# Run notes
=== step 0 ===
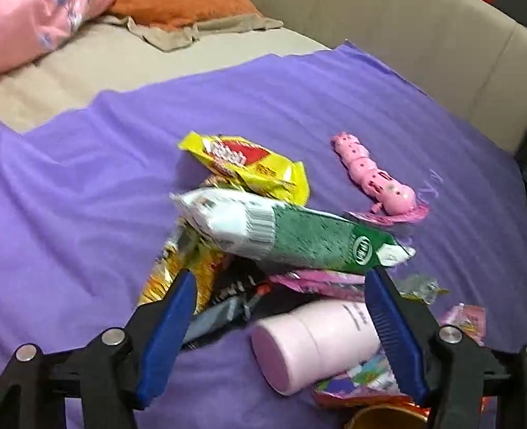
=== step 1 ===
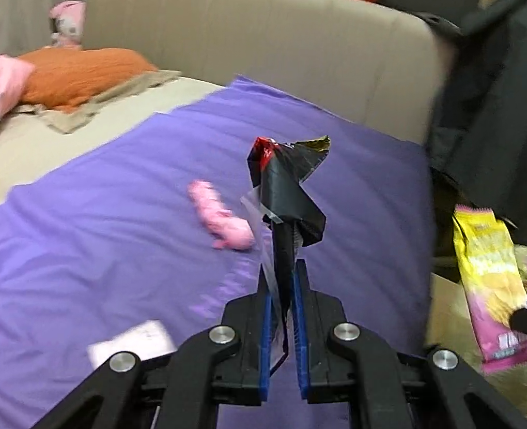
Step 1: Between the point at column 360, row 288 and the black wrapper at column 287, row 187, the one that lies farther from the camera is the point at column 360, row 288.
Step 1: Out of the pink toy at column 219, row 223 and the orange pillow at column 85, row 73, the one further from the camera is the orange pillow.
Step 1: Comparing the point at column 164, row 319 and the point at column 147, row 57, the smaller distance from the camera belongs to the point at column 164, row 319.
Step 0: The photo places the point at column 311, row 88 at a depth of 52 cm.
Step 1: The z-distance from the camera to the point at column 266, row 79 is 88 cm.
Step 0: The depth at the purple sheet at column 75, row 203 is 23 cm.
